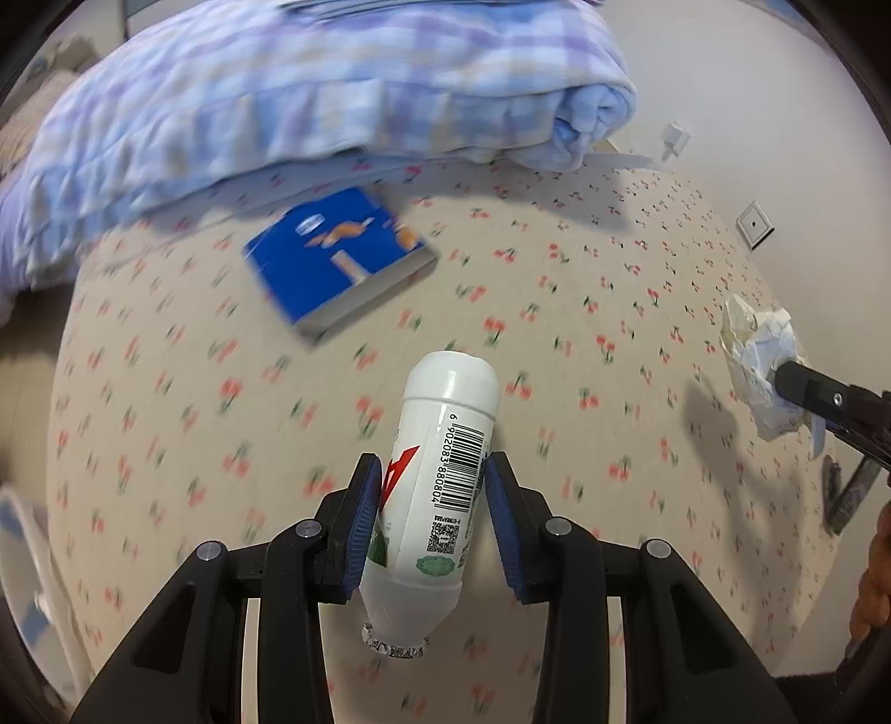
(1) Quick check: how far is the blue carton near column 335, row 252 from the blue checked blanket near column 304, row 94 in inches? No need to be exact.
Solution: Best guess: 5 in.
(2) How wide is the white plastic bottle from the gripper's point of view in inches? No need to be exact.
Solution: My estimate is 1 in.
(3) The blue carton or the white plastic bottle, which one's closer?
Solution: The white plastic bottle is nearer.
